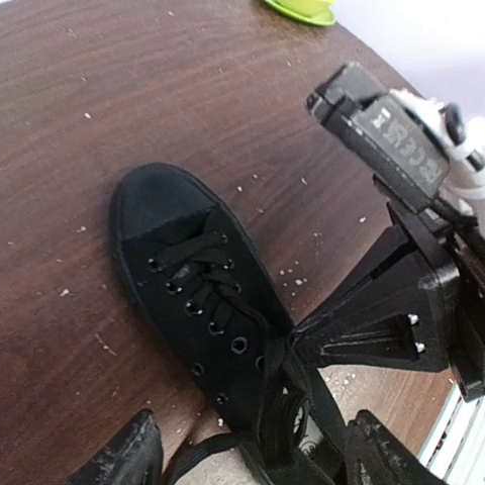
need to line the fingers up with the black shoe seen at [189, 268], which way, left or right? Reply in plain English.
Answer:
It's left for the black shoe seen at [189, 268].
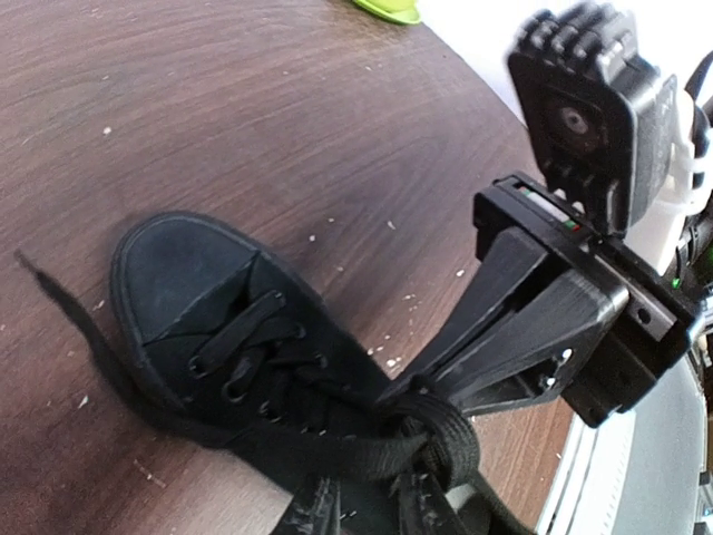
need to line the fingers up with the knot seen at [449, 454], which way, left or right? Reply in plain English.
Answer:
It's right for the knot seen at [449, 454].
